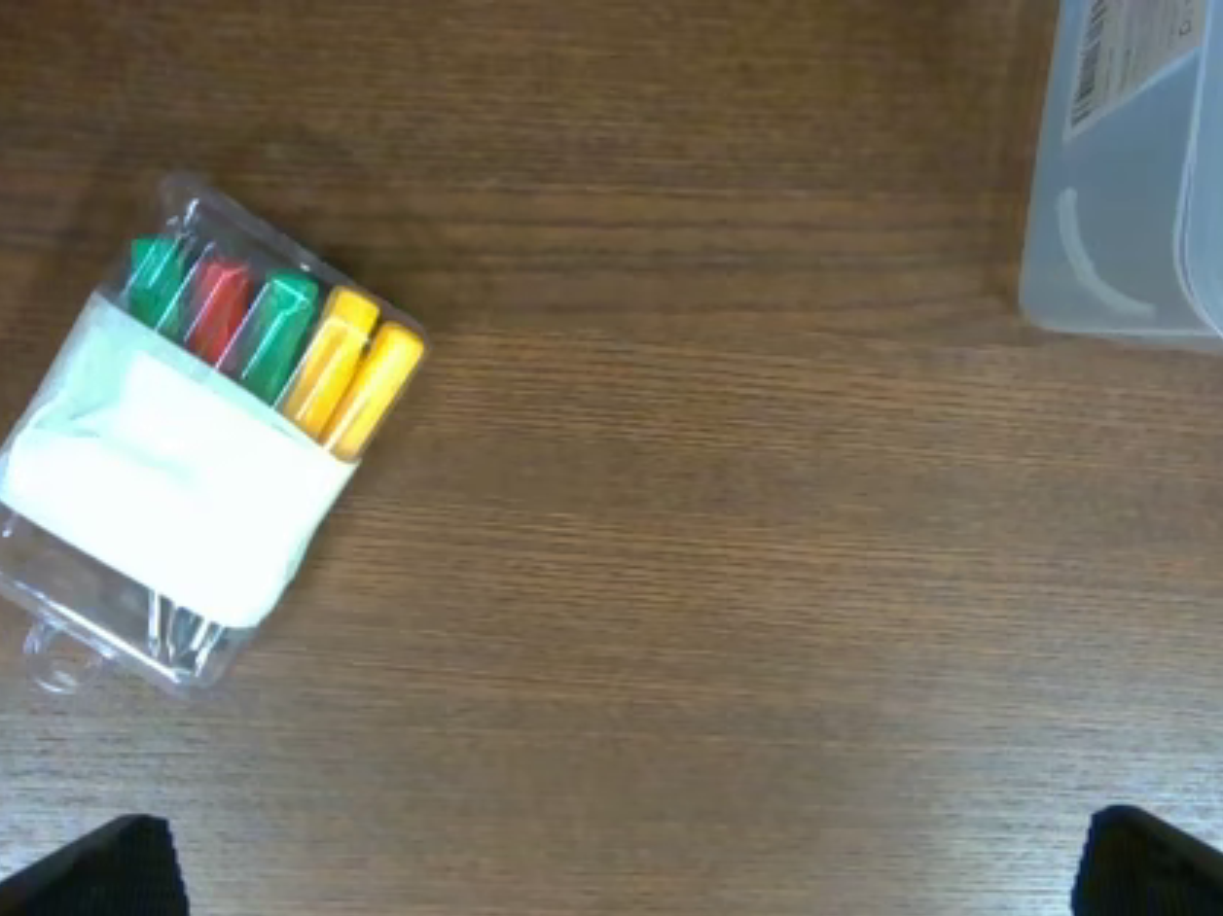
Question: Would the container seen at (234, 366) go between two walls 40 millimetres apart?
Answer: no

